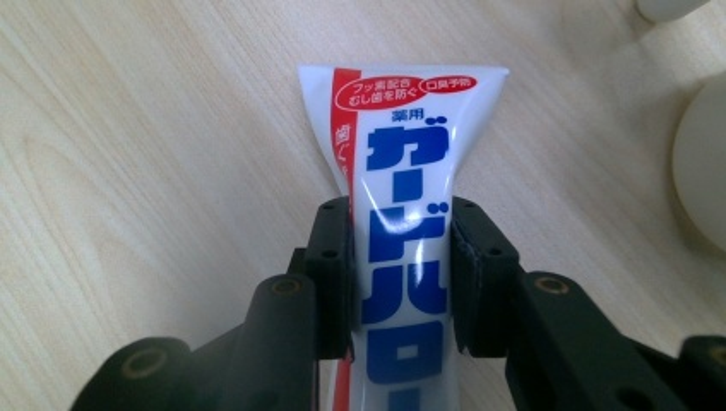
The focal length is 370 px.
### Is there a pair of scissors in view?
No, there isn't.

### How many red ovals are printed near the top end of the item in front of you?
There are two red ovals.

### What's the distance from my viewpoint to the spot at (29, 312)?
12.8 cm

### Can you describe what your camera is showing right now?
Black gripper fingers are holding a white toothpaste tube with blue Japanese lettering and red markings above a light wood-grain surface, with pale objects partly visible at the right.

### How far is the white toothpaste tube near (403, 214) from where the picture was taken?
8.6 cm

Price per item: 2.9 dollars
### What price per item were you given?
The price per item is 2.9 dollars.

